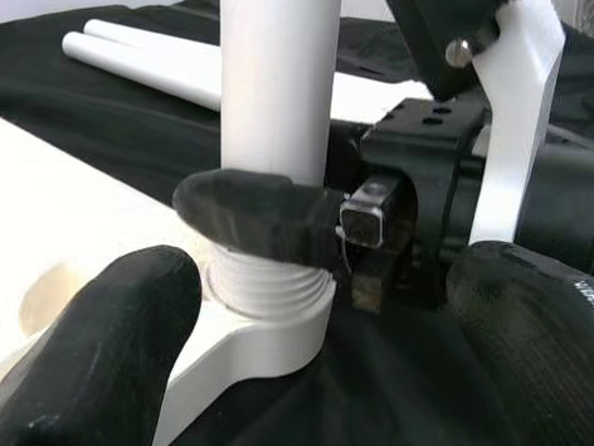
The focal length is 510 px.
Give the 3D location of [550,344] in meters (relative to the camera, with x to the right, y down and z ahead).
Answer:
(0.034, 0.016, 0.069)

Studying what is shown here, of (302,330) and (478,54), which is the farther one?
(302,330)

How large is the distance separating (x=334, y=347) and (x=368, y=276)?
9.6cm

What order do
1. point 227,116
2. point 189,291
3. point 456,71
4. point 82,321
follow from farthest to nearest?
1. point 227,116
2. point 456,71
3. point 189,291
4. point 82,321

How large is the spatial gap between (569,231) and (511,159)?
0.083 feet

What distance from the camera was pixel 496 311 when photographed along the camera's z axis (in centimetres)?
8.1

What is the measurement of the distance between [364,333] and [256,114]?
0.394 feet

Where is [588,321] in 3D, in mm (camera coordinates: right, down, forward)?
(38, 13, 67)

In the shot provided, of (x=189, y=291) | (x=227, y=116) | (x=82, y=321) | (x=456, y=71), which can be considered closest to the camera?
(x=82, y=321)

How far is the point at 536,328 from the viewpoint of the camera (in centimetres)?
7.2

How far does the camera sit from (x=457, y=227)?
13.2 centimetres

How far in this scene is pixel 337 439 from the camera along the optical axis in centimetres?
18.8

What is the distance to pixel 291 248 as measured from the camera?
147 millimetres

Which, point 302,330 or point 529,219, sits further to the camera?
point 302,330

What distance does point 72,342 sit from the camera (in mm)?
63

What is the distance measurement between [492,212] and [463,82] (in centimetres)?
3.1

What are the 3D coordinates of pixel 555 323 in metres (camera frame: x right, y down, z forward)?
(0.035, 0.014, 0.070)

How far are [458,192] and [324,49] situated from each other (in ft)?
0.19

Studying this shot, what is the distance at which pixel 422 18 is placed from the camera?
118mm

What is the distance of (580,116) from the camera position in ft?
1.48

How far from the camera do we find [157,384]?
7.3 centimetres

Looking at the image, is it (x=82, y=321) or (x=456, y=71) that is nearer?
(x=82, y=321)
